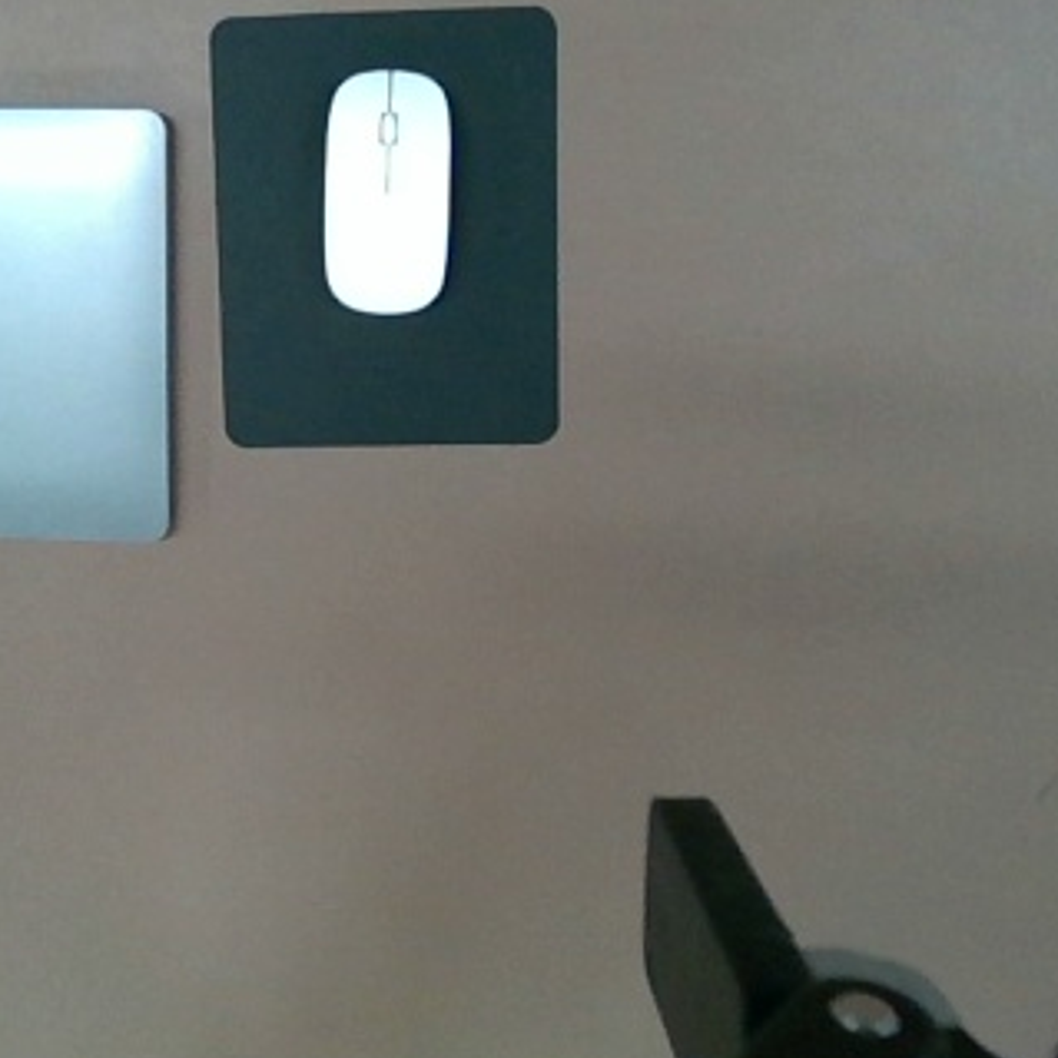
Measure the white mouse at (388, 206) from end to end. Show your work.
Real size ≈ 11.3 cm
Edges: (388, 71), (388, 313)
Size in the image = 313 - 71 = 242 px
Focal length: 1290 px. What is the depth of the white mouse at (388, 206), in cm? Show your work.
Depth = focal length * real size / size in the image = 1290 * 11.3 / 242 = 60.2 cm
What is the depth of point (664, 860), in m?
0.146
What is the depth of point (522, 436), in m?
0.632
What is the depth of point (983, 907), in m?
0.656
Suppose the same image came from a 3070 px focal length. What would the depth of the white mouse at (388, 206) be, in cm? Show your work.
Depth = focal length * real size / size in the image = 3070 * 11.3 / 242 = 143.4 cm
